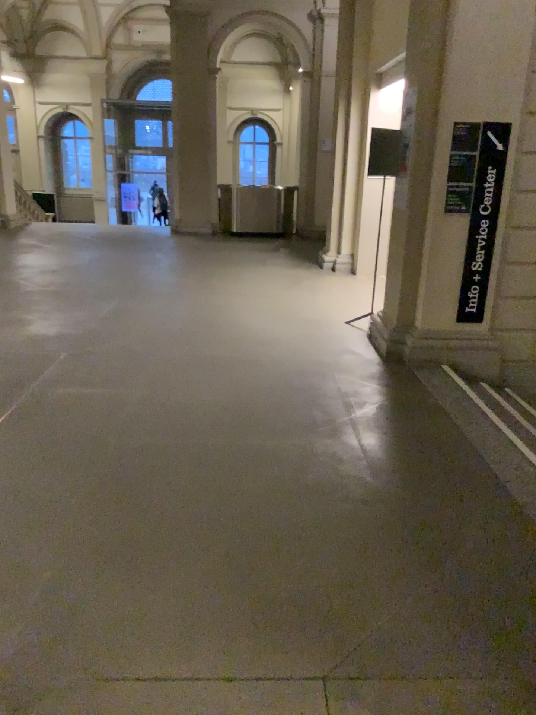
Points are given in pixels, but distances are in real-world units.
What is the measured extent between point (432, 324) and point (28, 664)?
12.4 feet

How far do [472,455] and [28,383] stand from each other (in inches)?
116

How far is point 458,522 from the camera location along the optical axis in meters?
2.68

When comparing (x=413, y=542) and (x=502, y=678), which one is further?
(x=413, y=542)

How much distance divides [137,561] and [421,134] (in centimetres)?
368

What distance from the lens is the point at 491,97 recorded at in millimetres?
4277

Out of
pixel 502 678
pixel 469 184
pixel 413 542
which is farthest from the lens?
pixel 469 184

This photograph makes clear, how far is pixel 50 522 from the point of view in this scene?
8.52ft

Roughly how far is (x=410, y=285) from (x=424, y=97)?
55.4 inches

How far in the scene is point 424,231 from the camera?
4.64 m

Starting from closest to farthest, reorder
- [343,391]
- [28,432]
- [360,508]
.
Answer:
[360,508]
[28,432]
[343,391]

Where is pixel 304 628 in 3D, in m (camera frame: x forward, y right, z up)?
(2.06, 0.13, -0.96)

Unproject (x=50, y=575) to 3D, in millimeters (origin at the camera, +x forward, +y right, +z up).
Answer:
(2275, -827, -861)

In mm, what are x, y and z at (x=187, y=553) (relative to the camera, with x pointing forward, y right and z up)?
(2430, -326, -829)

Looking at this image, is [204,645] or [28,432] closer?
[204,645]

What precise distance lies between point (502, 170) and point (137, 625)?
3.96 meters

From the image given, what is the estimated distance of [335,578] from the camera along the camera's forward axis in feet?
7.57

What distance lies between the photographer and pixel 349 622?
2.08 metres

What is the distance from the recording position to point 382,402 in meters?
3.99

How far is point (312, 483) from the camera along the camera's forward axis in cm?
298

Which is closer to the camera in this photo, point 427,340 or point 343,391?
point 343,391

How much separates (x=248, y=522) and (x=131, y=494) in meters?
0.60

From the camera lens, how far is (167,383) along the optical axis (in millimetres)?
4227
